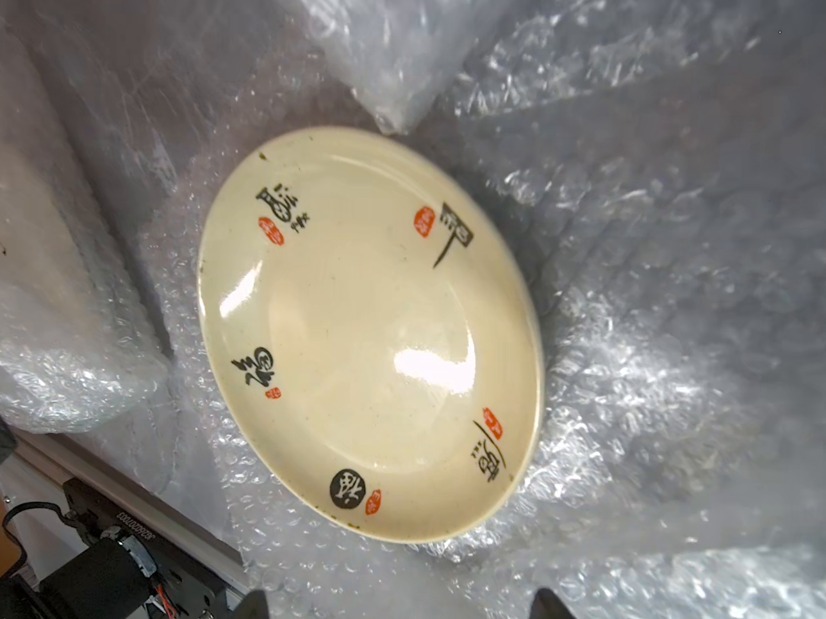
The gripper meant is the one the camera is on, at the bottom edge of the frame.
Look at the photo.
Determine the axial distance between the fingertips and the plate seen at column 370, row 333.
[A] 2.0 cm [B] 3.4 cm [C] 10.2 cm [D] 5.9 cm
C
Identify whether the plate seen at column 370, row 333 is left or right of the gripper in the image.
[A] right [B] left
B
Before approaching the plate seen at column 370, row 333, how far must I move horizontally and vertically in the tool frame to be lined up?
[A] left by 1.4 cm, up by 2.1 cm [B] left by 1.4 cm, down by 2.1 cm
A
